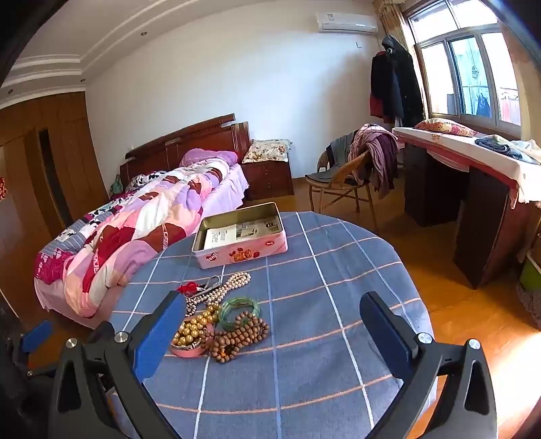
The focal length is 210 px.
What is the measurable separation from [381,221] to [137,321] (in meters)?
1.703

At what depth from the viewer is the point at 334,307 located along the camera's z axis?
0.274 m

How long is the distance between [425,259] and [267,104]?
2.266 metres

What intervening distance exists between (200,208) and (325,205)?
1.199 metres

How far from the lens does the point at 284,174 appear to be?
7.216ft

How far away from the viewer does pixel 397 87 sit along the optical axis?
1.405 m

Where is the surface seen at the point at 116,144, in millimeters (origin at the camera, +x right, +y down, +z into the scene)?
(-2472, -1385, 2364)

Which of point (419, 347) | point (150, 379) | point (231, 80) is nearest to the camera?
point (419, 347)

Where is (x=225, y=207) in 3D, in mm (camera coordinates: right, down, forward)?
(-357, -191, 1542)

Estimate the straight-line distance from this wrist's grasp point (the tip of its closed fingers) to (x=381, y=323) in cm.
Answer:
7.0

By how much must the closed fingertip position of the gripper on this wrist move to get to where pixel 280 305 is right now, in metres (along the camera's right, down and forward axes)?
(0.010, 0.075, 0.175)

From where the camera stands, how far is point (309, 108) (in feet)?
7.012

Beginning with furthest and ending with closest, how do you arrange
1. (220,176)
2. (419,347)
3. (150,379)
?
(220,176) → (150,379) → (419,347)

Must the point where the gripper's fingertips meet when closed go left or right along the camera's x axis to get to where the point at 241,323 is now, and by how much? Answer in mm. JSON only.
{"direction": "left", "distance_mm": 43}

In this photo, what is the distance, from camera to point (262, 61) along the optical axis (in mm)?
1875

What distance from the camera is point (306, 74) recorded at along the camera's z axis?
193.3cm

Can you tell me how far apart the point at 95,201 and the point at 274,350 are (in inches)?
146.09

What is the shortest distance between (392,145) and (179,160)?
229.9 centimetres

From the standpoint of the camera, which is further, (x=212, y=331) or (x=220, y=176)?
(x=220, y=176)

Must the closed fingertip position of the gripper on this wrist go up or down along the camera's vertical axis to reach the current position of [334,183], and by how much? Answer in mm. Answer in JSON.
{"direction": "up", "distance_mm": 340}

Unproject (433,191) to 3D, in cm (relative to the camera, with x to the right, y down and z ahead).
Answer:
(122.8, -30.8, 121.2)

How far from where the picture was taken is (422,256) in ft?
3.627

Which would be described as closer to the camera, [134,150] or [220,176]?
[220,176]

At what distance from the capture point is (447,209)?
4.149 ft

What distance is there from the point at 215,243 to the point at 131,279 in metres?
0.234

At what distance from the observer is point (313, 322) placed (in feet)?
0.860

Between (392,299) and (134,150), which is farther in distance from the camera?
(134,150)
